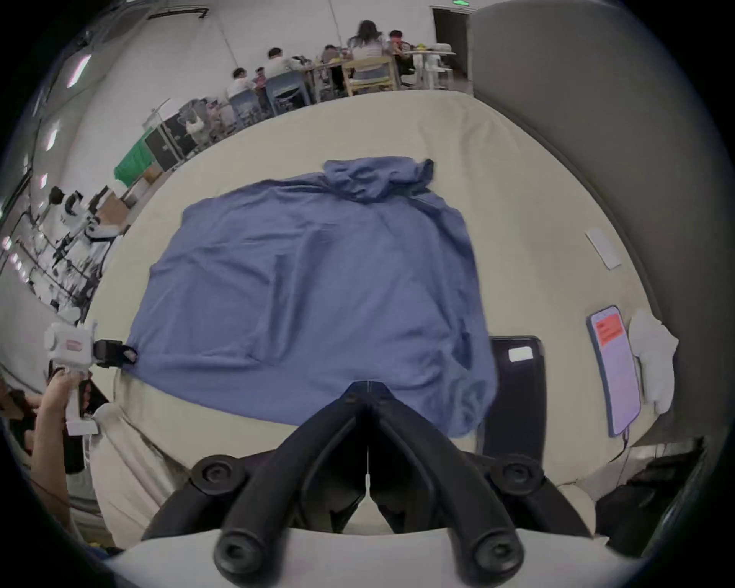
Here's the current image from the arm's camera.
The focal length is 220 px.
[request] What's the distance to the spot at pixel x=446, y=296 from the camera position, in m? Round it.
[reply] 0.23m
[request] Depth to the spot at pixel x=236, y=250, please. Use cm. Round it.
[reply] 32cm
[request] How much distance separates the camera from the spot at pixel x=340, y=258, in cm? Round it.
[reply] 28cm
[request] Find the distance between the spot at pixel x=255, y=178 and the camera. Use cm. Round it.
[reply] 46cm
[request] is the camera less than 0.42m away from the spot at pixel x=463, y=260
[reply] Yes
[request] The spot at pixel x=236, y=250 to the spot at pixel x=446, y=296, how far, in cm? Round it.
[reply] 33cm
